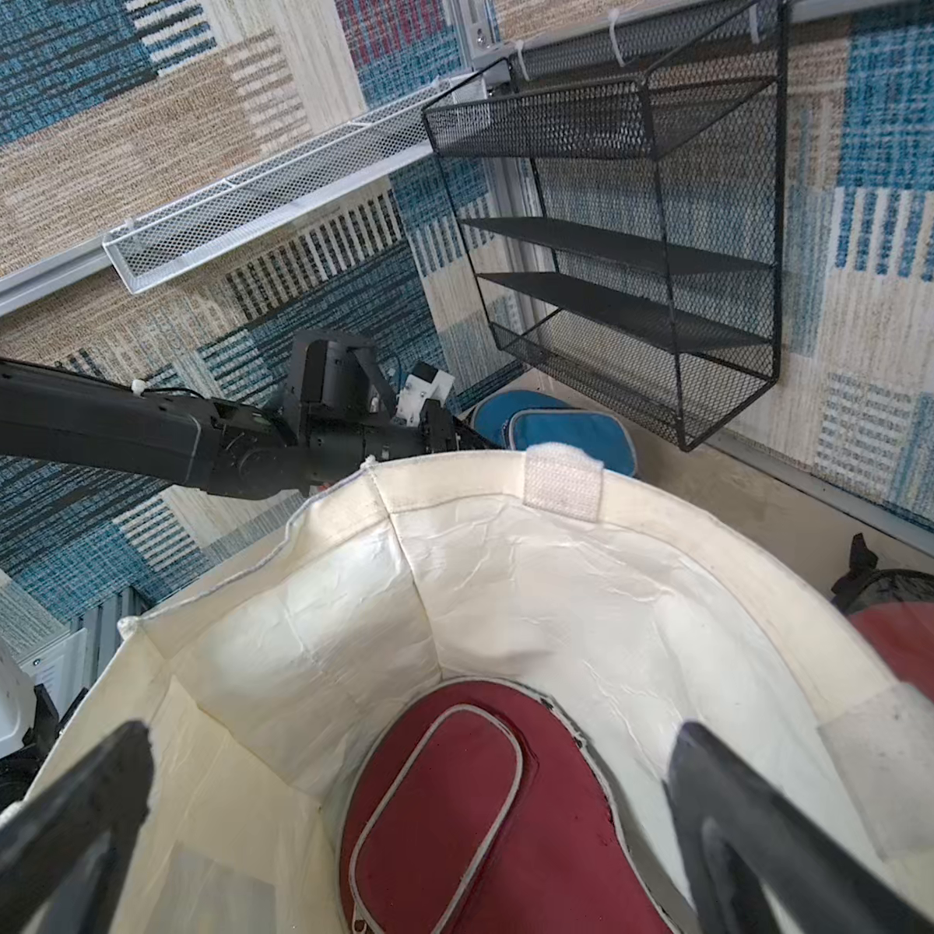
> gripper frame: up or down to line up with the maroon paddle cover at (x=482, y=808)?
Down
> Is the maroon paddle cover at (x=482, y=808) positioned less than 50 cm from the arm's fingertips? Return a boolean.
True
